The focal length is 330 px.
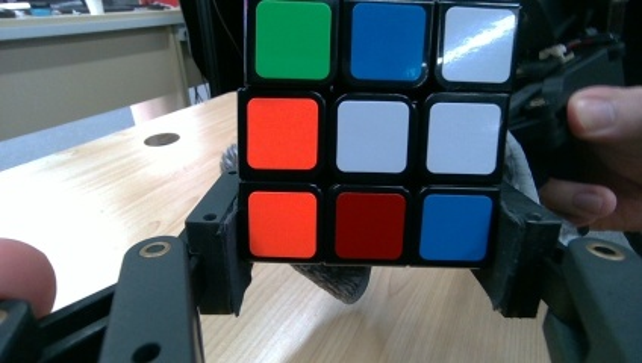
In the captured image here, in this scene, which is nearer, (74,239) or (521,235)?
(521,235)

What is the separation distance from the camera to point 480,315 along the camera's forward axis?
0.23m

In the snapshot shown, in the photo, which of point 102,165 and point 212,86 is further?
point 212,86

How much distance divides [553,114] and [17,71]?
5.553 feet

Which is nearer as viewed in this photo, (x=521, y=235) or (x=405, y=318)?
(x=521, y=235)

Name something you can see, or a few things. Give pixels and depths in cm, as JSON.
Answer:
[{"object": "pale desk", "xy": [84, 68], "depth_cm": 141.1}, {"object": "cube", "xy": [374, 129], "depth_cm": 7.5}]

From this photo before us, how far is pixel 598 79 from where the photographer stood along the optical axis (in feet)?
0.48

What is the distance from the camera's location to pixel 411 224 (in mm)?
77

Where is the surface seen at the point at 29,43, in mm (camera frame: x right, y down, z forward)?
(-1102, -525, 1236)

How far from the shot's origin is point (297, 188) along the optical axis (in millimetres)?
77

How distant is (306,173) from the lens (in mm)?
77

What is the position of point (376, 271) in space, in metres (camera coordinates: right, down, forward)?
(0.044, 0.072, 0.262)

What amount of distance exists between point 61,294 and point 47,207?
0.14 meters

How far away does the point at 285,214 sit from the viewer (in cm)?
7.9

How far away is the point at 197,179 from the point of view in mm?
385

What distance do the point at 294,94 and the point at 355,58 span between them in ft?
0.05

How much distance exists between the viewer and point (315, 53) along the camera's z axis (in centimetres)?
7.1

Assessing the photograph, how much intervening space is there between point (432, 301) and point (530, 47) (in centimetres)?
17.4
